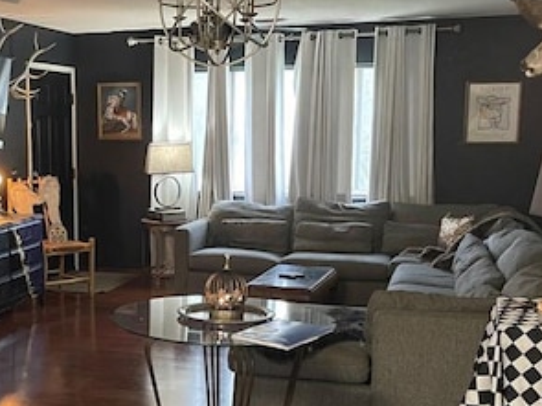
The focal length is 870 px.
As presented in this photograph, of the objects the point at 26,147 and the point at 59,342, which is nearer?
the point at 59,342

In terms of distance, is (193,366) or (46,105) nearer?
(193,366)

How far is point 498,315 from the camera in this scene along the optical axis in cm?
361

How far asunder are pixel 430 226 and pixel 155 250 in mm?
2474

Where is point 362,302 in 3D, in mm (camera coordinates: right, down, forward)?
(710, 782, 6889)

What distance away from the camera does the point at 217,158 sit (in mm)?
8204

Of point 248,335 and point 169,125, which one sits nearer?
point 248,335

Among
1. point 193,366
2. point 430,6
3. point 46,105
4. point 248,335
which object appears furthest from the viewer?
point 46,105

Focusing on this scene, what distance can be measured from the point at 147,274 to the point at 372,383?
4.57 m

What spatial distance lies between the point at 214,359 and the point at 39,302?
3.76 metres

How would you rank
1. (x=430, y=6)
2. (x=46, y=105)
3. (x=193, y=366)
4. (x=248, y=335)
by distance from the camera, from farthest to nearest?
(x=46, y=105) > (x=430, y=6) > (x=193, y=366) > (x=248, y=335)

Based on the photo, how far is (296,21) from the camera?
7.65 m

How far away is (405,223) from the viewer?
7.55 m

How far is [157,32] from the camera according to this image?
8.27m

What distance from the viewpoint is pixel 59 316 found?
6526 mm

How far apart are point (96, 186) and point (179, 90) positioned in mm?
1286

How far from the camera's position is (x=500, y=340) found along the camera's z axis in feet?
11.1

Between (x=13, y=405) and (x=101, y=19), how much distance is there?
3.72m

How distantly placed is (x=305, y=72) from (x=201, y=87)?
1.06 meters

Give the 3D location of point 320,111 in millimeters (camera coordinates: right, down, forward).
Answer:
(426, -810, 7903)

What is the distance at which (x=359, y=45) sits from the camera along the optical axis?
26.1ft

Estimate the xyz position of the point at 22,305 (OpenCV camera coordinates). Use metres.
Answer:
(-2.03, 0.84, 6.87)

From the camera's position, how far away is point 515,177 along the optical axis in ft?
25.4
